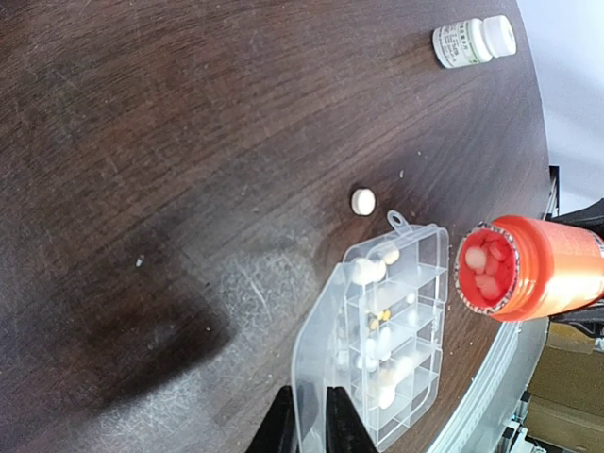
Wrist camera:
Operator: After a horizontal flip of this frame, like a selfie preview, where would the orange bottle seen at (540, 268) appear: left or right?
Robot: left
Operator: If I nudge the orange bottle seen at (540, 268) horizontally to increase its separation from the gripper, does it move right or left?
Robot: right
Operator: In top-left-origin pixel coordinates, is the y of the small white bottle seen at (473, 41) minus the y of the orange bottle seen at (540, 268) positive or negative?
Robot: negative
